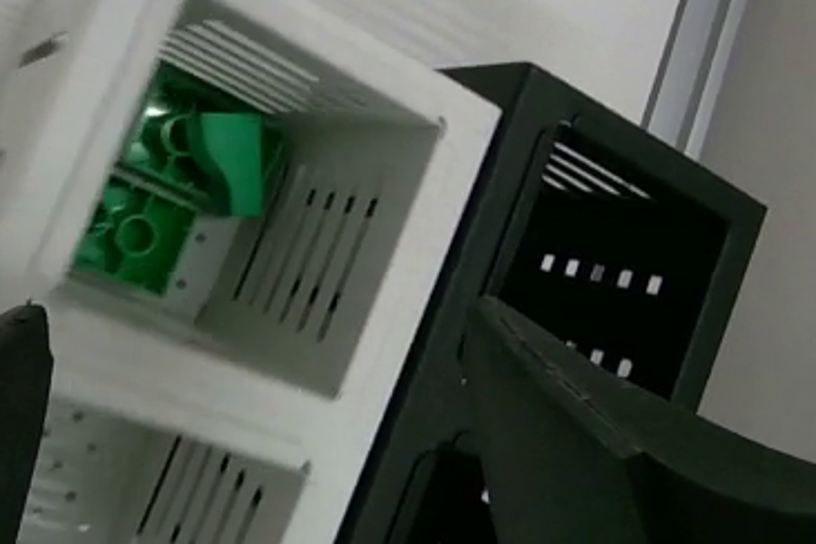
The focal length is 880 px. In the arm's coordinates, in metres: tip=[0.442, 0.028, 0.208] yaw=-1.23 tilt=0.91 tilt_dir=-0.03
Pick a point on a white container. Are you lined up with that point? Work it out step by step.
White container: pixel (261, 366)
Where the gripper would land, going straight down: (85, 251)
Gap right in the image ≈ 0.029 m
Gap up in the image ≈ -0.025 m
Image right, in the arm's axes = (cos(yaw), sin(yaw)) = (cos(-1.23), sin(-1.23)) = (0.334, -0.942)
Image up, in the arm's axes = (-sin(yaw), cos(yaw)) = (0.942, 0.334)
Move = gap right × image right + gap up × image up = 0.029 × (0.334, -0.942) + (-0.025) × (0.942, 0.334) = (-0.014, -0.036) m
Target = tip + move = (0.442, 0.028) + (-0.014, -0.036) = (0.428, -0.008) m
Distance to move = √((-0.014)² + (-0.036)²) = 0.039 m
Lined up (within 0.02 m)? 0.039 ≥ 0.02, so no
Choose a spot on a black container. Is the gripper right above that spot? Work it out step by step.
Black container: pixel (591, 228)
Where the gripper would land, going straight down: (85, 251)
Gap right in the image ≈ 0.177 m
Gap up in the image ≈ 0.002 m
Image right, in the arm's axes = (cos(yaw), sin(yaw)) = (cos(-1.23), sin(-1.23)) = (0.334, -0.942)
Image up, in the arm's axes = (-sin(yaw), cos(yaw)) = (0.942, 0.334)
Move = gap right × image right + gap up × image up = 0.177 × (0.334, -0.942) + 0.002 × (0.942, 0.334) = (0.061, -0.166) m
Target = tip + move = (0.442, 0.028) + (0.061, -0.166) = (0.503, -0.138) m
Distance to move = √(0.061² + (-0.166)²) = 0.177 m
Lined up (within 0.02 m)? 0.177 ≥ 0.02, so no
